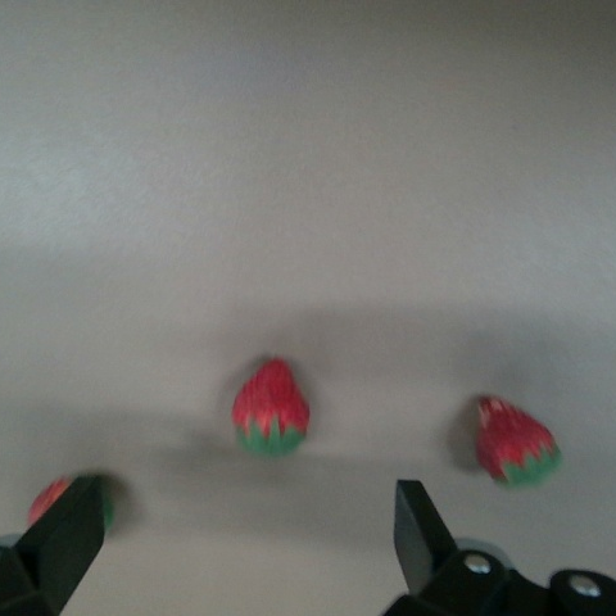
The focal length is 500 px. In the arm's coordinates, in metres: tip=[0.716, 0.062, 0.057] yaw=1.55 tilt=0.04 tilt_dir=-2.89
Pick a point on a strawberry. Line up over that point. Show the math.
Strawberry: at (271, 410)
Spot straight below the gripper: (259, 454)
Error right in the image ≈ 0.006 m
Error up in the image ≈ 0.019 m
Image right, in the arm's axes = (cos(yaw), sin(yaw)) = (cos(1.55), sin(1.55)) = (0.021, 1.000)
Image up, in the arm's axes = (-sin(yaw), cos(yaw)) = (-1.000, 0.021)
Move = error right × image right + error up × image up = 0.006 × (0.021, 1.000) + 0.019 × (-1.000, 0.021) = (-0.019, 0.006) m
Goal = tip + move = (0.716, 0.062) + (-0.019, 0.006) = (0.697, 0.068) m
Length of the move = √((-0.019)² + 0.006²) = 0.01992 m
Already lined up (within 0.02 m)? 0.01992 < 0.02, so yes
